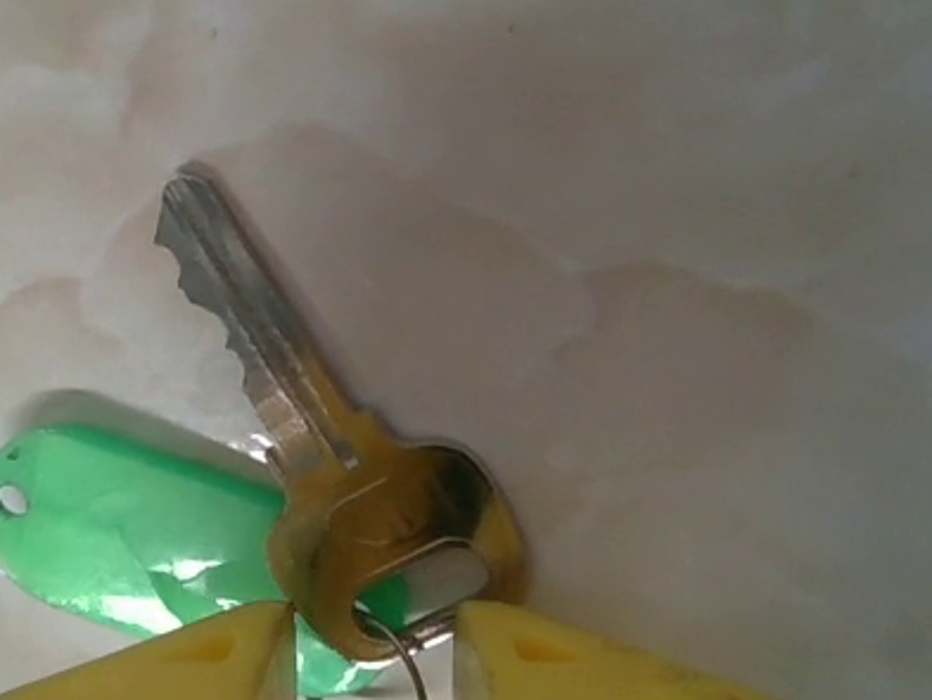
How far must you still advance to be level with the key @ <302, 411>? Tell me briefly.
I'd say 0.4 inches.

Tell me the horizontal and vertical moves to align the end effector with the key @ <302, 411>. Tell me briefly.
Jog 0.3 inches to the left and 0.8 inches up.

